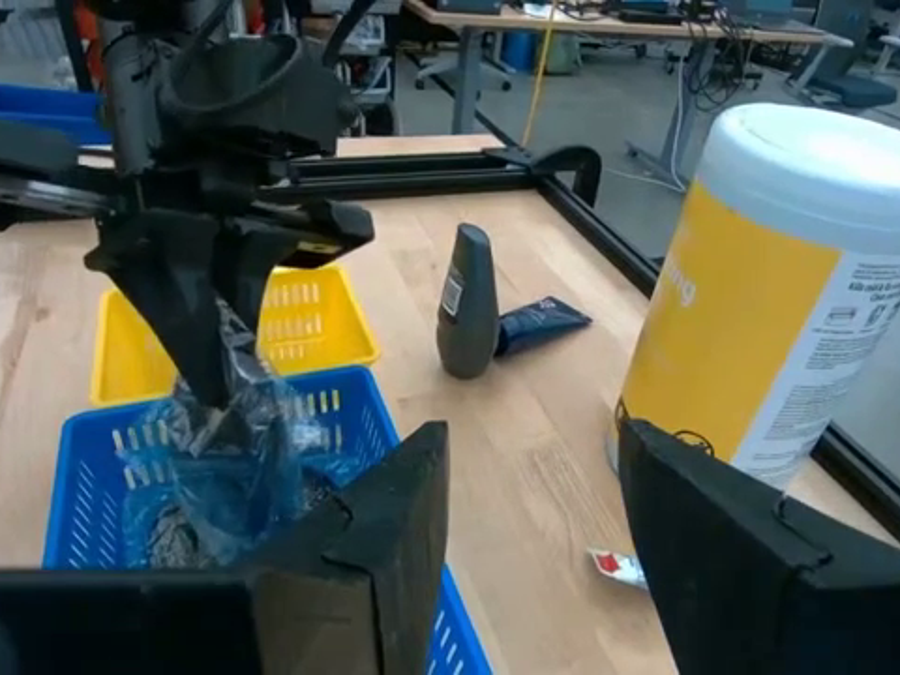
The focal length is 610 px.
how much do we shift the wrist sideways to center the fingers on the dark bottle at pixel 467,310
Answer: left by 0.5 inches
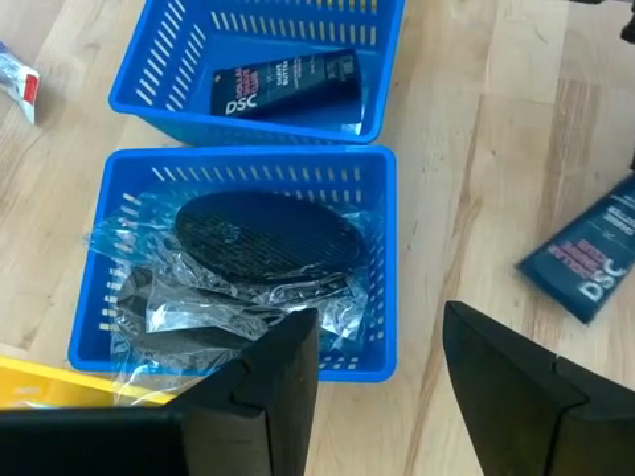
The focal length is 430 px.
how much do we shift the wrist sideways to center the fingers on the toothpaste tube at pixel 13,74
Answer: left by 9.2 inches
